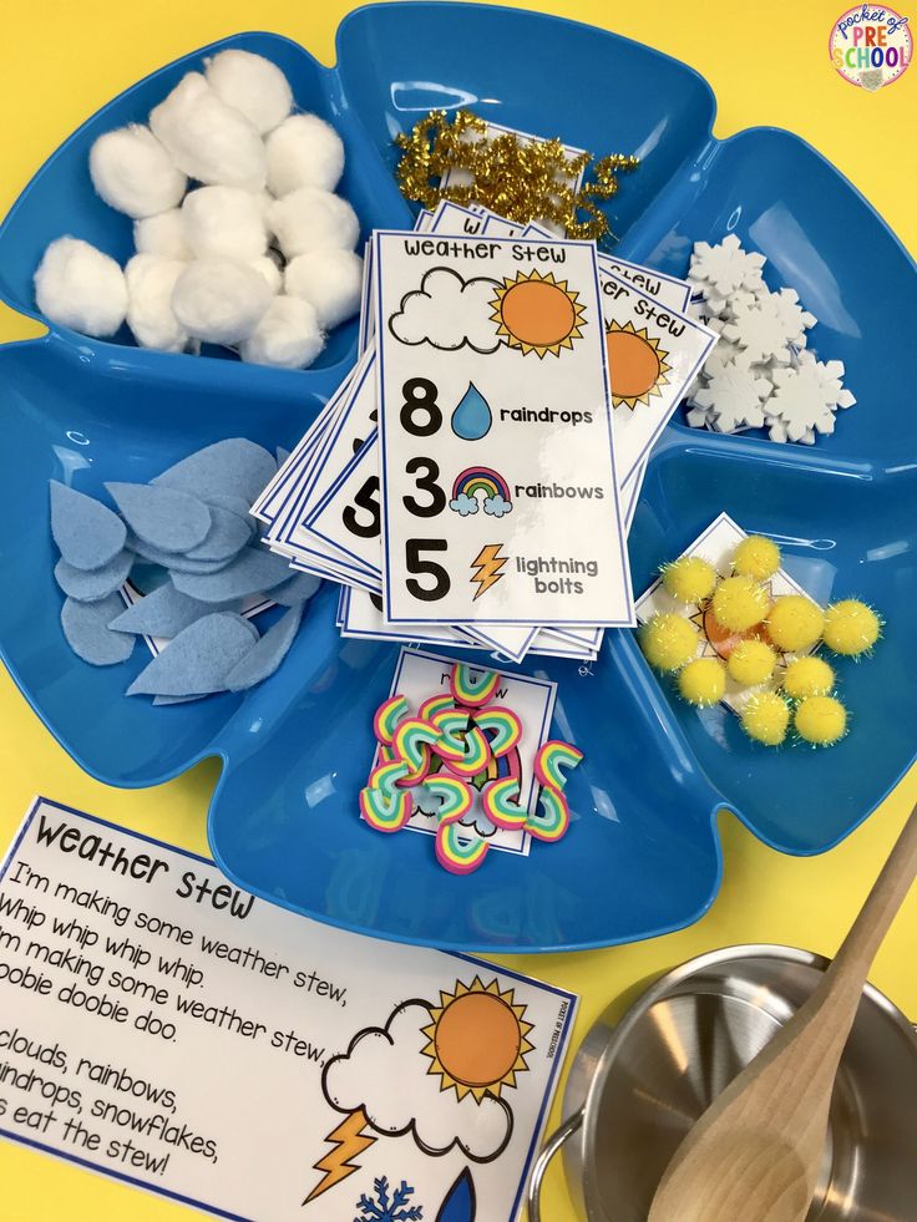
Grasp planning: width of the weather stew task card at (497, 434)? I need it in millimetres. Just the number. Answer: 80
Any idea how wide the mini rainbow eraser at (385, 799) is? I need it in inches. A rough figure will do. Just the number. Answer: 1
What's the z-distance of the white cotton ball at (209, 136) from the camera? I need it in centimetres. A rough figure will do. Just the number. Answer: 55
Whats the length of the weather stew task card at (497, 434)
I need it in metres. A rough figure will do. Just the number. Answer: 0.14
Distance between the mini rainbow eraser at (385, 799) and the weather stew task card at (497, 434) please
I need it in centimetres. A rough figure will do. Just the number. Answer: 13
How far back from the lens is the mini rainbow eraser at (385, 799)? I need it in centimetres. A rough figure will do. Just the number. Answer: 54
